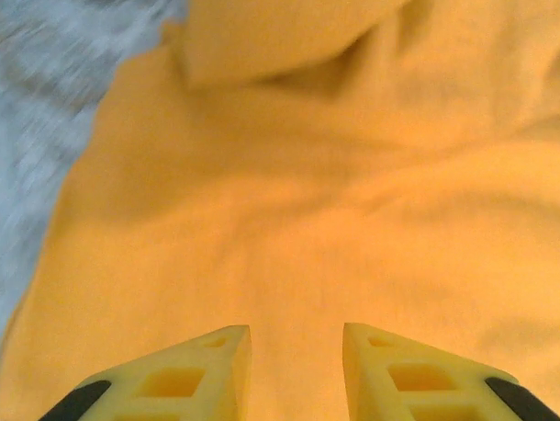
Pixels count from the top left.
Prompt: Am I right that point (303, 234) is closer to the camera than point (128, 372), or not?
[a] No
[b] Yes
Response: a

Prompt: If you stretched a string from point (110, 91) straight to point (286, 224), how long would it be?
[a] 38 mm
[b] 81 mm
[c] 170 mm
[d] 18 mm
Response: b

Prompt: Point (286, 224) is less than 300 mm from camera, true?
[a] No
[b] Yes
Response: b

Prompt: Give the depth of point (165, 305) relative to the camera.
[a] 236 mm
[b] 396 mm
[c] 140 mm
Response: c

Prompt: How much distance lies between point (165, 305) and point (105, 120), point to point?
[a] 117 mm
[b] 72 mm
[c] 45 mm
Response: b

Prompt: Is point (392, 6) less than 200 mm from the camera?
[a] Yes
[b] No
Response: a

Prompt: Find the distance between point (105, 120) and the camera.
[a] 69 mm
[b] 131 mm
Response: b

